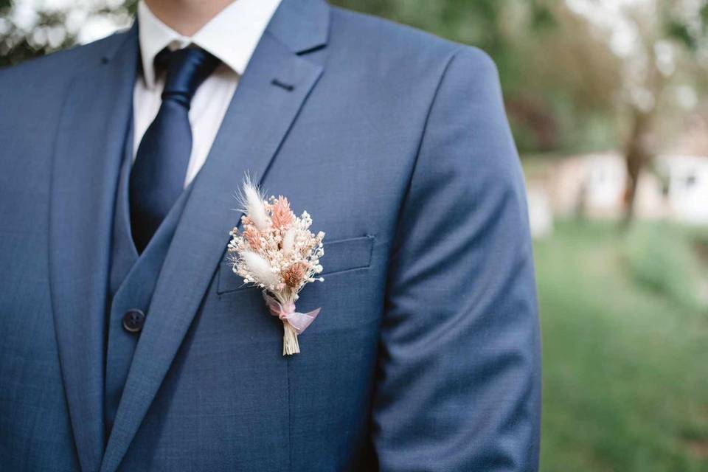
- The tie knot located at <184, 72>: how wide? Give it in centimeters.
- Roughly 3.7cm.
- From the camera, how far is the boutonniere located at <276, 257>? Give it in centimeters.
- 66.0cm, roughly.
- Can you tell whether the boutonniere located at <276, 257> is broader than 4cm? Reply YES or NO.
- YES.
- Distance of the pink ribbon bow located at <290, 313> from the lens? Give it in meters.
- 0.671m from the camera.
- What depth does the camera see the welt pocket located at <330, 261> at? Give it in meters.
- The welt pocket located at <330, 261> sits about 0.694m away.
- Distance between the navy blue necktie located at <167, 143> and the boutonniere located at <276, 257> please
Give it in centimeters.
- Looks like 13.1cm.
